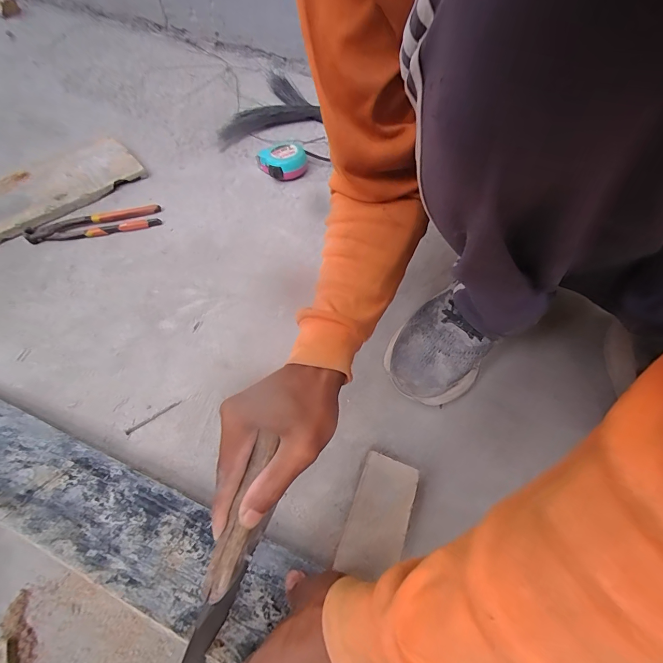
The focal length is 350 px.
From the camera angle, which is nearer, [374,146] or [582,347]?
[374,146]

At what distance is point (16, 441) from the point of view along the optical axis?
0.396 m

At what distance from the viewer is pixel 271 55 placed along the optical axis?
33.50 inches

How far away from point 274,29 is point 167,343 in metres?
0.767

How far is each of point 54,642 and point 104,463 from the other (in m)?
0.165

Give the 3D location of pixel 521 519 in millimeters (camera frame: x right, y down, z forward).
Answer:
(94, 93, 171)

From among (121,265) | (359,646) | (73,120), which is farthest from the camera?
(73,120)

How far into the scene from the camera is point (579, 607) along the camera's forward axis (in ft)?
0.444

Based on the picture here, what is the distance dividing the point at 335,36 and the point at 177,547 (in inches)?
17.58

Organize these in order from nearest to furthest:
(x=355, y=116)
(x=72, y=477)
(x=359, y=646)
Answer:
(x=359, y=646)
(x=355, y=116)
(x=72, y=477)

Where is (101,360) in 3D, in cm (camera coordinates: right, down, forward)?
(-32.6, 4.2, 49.3)

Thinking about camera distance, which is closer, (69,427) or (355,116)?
(355,116)

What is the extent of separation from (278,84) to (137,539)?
894 millimetres

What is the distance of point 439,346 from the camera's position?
1.403ft

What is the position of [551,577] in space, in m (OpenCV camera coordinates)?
(0.092, 0.103, 0.144)

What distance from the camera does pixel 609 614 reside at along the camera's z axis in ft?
0.420

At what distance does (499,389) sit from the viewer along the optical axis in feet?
1.518

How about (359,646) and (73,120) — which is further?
(73,120)

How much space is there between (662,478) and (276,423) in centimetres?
20.1

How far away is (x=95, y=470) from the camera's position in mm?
380

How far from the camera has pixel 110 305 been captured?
54.3 cm

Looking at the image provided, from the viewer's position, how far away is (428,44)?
15.4 centimetres

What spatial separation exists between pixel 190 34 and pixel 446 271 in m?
0.923
